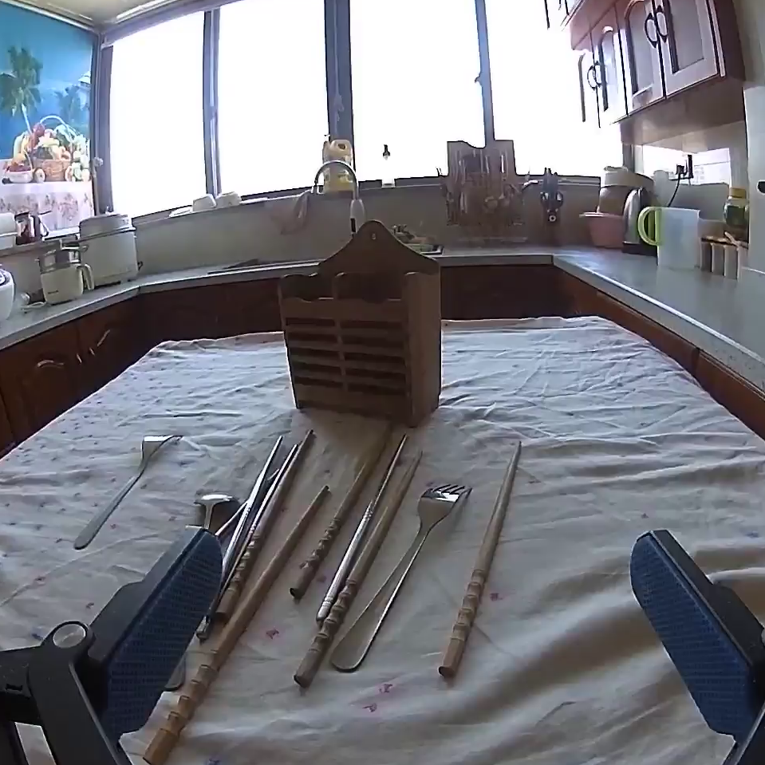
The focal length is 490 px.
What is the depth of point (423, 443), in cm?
41.1
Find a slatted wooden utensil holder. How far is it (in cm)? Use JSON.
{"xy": [362, 321], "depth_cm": 43.4}
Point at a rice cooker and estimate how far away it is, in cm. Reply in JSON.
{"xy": [109, 250], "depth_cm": 165.3}
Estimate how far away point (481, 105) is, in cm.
191.9
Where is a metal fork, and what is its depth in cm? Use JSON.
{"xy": [437, 502], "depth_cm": 32.0}
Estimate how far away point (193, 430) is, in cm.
45.3
